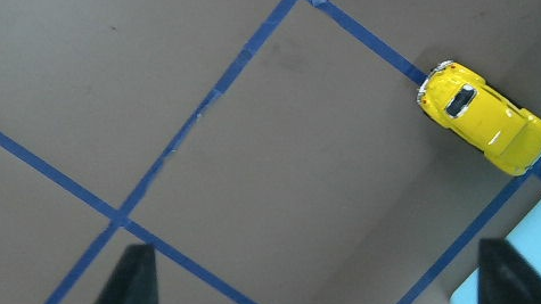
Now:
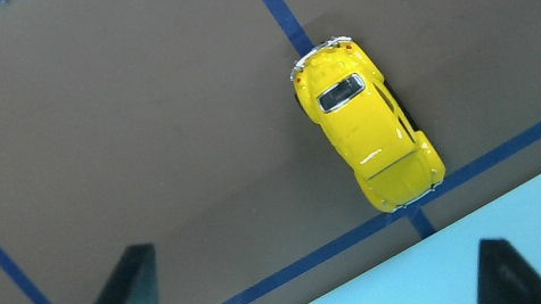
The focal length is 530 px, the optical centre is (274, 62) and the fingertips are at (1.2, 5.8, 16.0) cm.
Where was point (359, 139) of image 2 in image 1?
[485, 129]
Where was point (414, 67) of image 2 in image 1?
[501, 64]
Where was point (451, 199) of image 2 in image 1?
out of view
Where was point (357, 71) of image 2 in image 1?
[465, 82]
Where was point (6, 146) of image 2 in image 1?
[226, 217]
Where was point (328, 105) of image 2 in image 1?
[454, 112]
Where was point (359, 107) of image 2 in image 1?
[477, 106]
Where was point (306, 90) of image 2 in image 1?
[433, 107]
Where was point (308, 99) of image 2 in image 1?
[437, 113]
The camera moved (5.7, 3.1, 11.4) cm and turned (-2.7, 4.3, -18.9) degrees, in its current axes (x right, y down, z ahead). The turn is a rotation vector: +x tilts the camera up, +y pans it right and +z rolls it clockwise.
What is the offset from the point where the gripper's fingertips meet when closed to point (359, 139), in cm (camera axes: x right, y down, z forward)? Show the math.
Same point in image 1: (485, 129)
Lens distortion: small
Without the rotation = (485, 129) rotated by (2.7, -4.3, 18.9) degrees = (412, 159)
Disparity in x = 412 - 359 = 53 px
Pixels from centre = 412 - 274 = 138 px
Depth = (focal length * move right - pixels from centre * move ahead) / disparity = (530 * 5.7 - 138 * 11.4) / 53 = (3021 - 1573.2) / 53 = 1447.8 / 53 = 27.3 cm
Right of the camera = (x - centre x) * depth / focal length = (359 - 274) * 27.3 / 530 = 4.4 cm
Down from the camera = (y - centre y) * depth / focal length = (139 - 62) * 27.3 / 530 = 4.0 cm
Offset = (right, down, depth) - fingertips = (4.4, 4.0, 27.3) - (1.2, 5.8, 16.0) = (3.2, -1.8, 11.3) cm
Between the fingers? no
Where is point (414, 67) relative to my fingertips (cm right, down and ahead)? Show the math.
Same point in image 1: (501, 64)
Lens distortion: small
Without the rotation = (501, 64) rotated by (2.7, -4.3, 18.9) degrees = (447, 105)
Disparity in y = 105 - 67 = 38 px
Pixels from centre = 105 - 62 = 43 px
Depth = (focal length * move down - pixels from centre * move ahead) / disparity = (530 * 3.1 - 43 * 11.4) / 38 = (1643 - 490.2) / 38 = 1152.8 / 38 = 30.3 cm
Right of the camera = (x - centre x) * depth / focal length = (414 - 274) * 30.3 / 530 = 8.0 cm
Down from the camera = (y - centre y) * depth / focal length = (67 - 62) * 30.3 / 530 = 0.3 cm
Offset = (right, down, depth) - fingertips = (8.0, 0.3, 30.3) - (1.2, 5.8, 16.0) = (6.8, -5.5, 14.3) cm
Between the fingers? no
